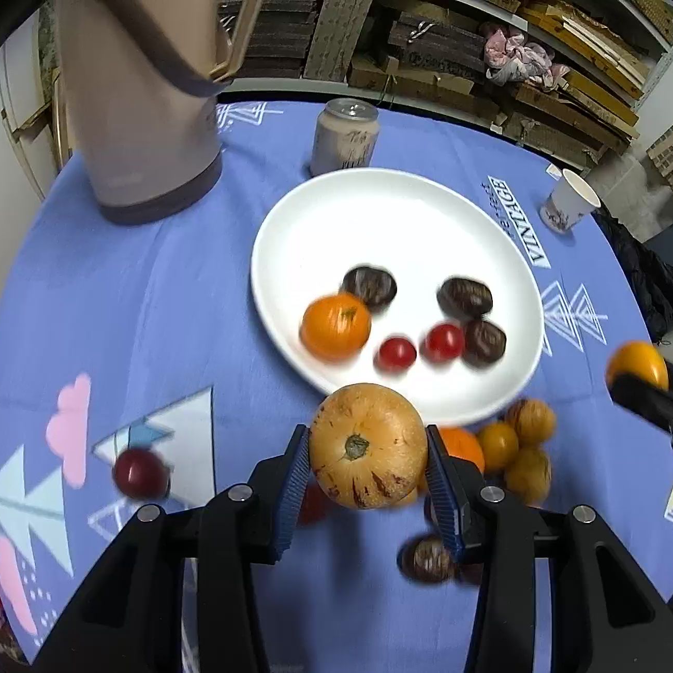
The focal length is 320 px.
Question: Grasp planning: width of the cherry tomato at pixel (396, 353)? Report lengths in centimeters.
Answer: About 2.6cm across.

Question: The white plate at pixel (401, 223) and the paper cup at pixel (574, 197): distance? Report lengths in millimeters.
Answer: I get 265mm.

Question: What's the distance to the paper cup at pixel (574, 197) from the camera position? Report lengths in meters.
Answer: It's 0.335m away.

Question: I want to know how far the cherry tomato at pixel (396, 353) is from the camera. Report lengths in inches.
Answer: The cherry tomato at pixel (396, 353) sits about 8.7in away.

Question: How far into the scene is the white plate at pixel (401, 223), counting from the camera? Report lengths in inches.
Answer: Roughly 12.1in.

